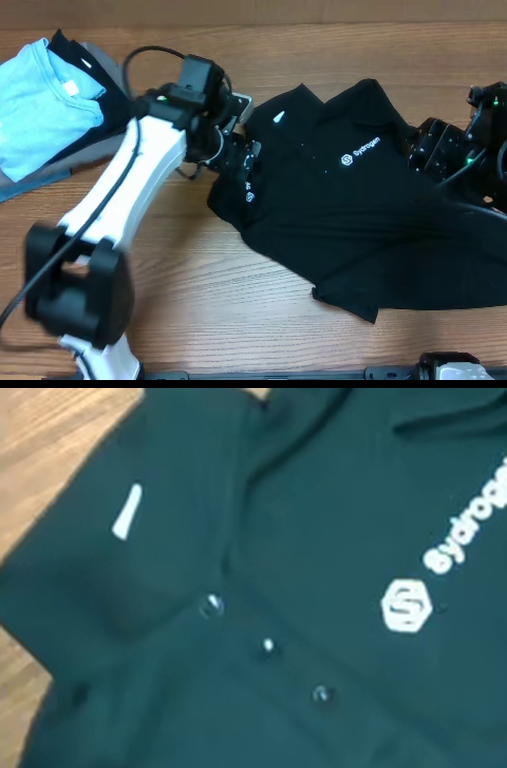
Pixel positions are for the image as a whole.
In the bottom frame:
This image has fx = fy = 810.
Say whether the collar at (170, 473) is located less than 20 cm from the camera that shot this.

no

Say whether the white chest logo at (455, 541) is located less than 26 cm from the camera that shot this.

no

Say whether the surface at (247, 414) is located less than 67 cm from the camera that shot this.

yes

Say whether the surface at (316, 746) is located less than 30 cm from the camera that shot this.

no

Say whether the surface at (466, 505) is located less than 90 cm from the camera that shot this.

yes

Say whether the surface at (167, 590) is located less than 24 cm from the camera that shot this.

no

